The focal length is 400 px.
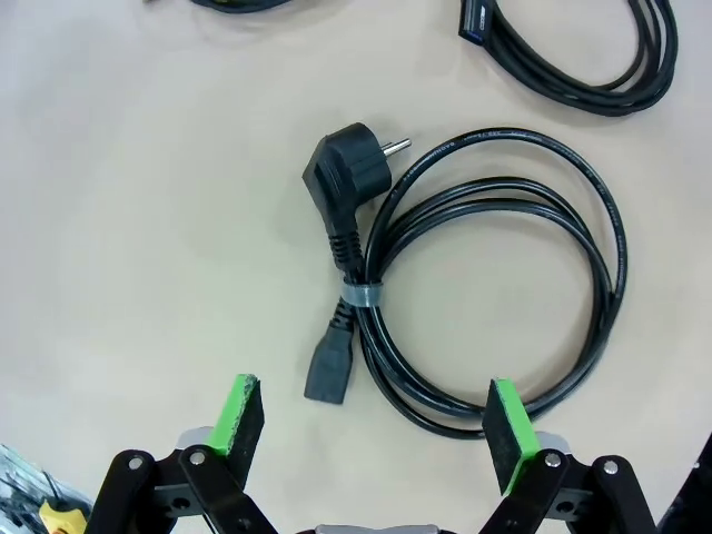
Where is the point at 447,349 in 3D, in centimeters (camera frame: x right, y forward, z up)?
(5.2, 22.5, -4.3)

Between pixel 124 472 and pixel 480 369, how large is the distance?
195 millimetres

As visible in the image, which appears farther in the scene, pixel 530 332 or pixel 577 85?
pixel 530 332

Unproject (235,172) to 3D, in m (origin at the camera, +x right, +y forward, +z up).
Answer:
(-0.068, 0.216, 0.058)

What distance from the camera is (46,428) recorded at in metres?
0.266

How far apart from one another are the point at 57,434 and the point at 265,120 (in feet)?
1.038

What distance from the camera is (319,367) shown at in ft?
0.711

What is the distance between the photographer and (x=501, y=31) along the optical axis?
0.179 meters

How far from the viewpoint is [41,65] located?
0.210 metres

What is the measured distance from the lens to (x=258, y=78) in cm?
20.6

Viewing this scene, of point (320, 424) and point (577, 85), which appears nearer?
point (577, 85)

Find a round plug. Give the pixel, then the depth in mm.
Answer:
(350, 167), 181 mm

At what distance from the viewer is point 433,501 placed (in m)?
0.245

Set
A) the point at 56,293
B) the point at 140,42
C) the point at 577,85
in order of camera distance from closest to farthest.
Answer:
the point at 577,85
the point at 140,42
the point at 56,293

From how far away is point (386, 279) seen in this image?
0.220 metres

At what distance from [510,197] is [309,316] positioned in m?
0.130

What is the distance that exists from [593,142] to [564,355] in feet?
0.422

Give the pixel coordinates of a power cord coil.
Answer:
[490, 279]

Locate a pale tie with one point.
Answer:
(358, 294)

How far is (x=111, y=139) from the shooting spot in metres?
0.217
